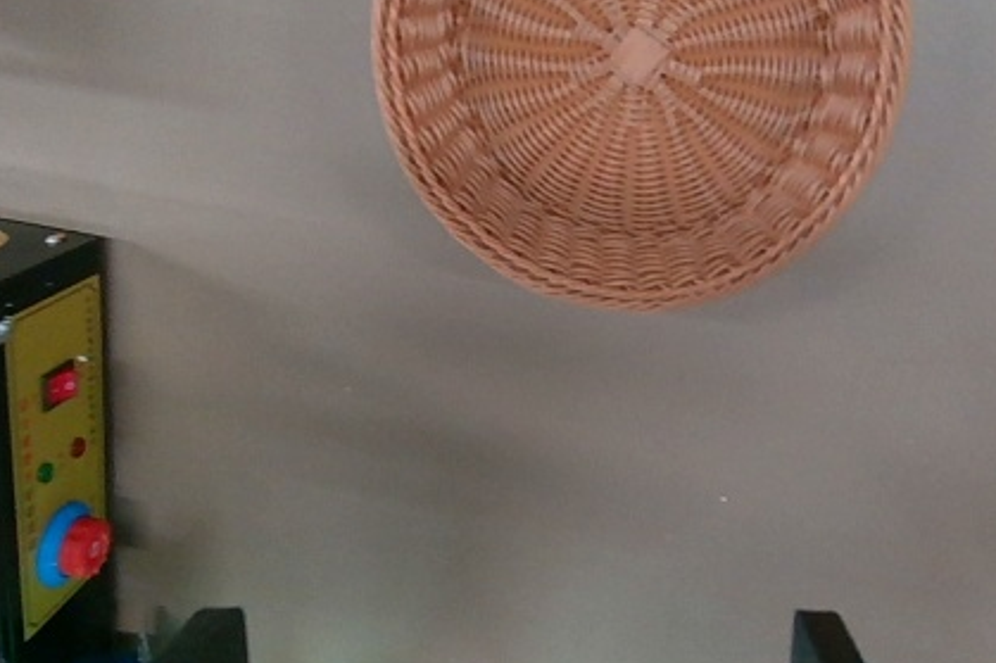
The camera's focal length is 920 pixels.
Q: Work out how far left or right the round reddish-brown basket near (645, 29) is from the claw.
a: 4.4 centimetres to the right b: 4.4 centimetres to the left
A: a
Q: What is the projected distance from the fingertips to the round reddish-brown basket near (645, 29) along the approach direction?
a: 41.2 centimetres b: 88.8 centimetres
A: a
